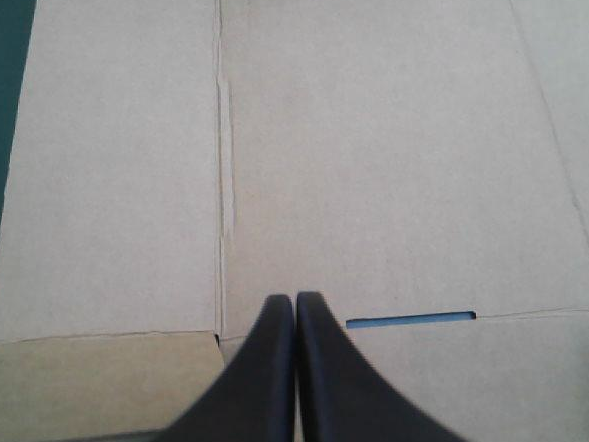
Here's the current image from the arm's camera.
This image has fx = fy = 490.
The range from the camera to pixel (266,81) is 26.6 centimetres.
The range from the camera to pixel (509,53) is 27.2 centimetres.
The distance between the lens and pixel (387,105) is 26.2 centimetres.
